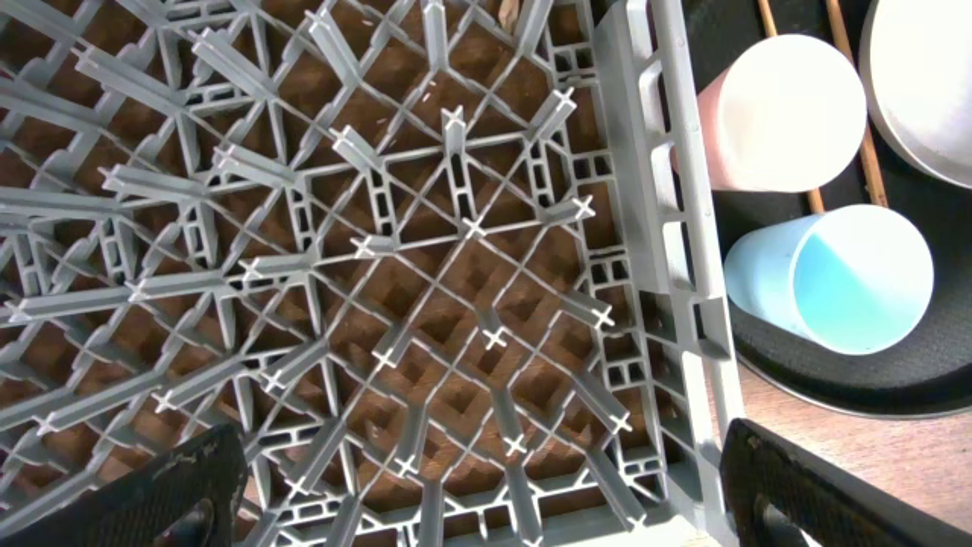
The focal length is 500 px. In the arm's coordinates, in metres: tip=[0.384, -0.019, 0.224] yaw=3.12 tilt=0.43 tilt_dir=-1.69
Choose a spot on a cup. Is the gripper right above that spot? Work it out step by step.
Cup: pixel (828, 272)
Where the gripper would land: (469, 317)
Gap right in the picture ≈ 0.216 m
Gap up in the picture ≈ 0.032 m
Picture right, in the arm's axes = (cos(yaw), sin(yaw)) = (cos(3.12), sin(3.12)) = (-1.000, 0.022)
Picture up, in the arm's axes = (-sin(yaw), cos(yaw)) = (-0.022, -1.000)
Move = gap right * picture right + gap up * picture up = 0.216 * (-1.000, 0.022) + 0.032 * (-0.022, -1.000) = (-0.217, -0.027) m
Goal = tip + move = (0.384, -0.019) + (-0.217, -0.027) = (0.167, -0.046) m
Length of the move = sqrt((-0.217)^2 + (-0.027)^2) = 0.219 m
Lined up (within 0.02 m)? 0.219 >= 0.02, so no
